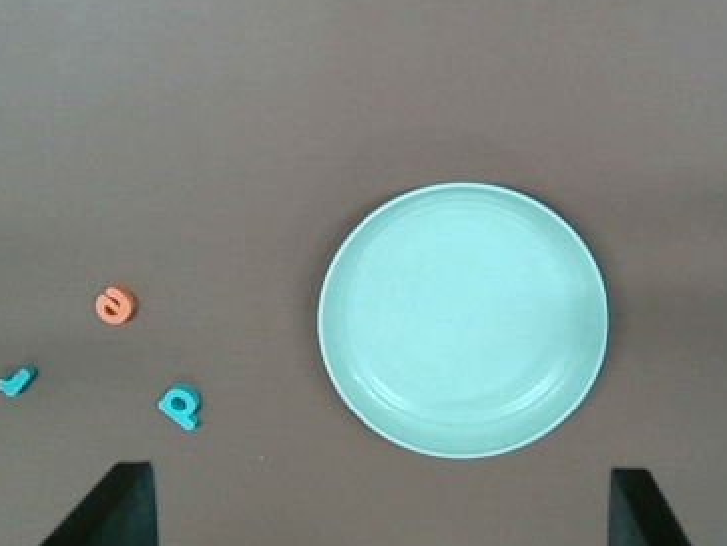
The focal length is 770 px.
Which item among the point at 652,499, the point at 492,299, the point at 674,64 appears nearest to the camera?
the point at 652,499

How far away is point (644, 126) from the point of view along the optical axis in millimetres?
502

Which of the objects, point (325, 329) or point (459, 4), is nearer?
point (459, 4)

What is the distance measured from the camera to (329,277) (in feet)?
1.731

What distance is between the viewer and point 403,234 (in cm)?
53.4

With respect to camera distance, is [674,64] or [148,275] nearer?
[674,64]

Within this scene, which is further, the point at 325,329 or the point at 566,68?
the point at 325,329

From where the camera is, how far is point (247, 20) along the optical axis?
1.678ft

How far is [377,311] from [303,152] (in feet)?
0.404

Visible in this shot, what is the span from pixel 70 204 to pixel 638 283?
40.4 cm

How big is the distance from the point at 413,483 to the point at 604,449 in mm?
145

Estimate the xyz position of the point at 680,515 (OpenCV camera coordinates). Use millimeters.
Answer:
(240, 183, 578)

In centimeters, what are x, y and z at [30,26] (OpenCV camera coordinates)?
(-22.3, -16.6, 52.8)

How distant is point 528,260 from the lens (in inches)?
20.93

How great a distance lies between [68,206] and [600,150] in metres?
0.373

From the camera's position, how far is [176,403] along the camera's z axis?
23.34 inches

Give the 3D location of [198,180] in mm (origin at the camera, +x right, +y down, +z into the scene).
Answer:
(-114, -65, 545)

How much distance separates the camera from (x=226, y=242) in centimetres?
55.6

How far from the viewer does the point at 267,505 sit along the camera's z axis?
610 mm

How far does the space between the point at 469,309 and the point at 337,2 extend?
0.752 ft

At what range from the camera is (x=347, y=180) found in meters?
0.534

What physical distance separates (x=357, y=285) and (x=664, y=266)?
216 mm

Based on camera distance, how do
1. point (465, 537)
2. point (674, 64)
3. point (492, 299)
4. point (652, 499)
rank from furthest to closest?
point (465, 537) > point (492, 299) > point (674, 64) > point (652, 499)
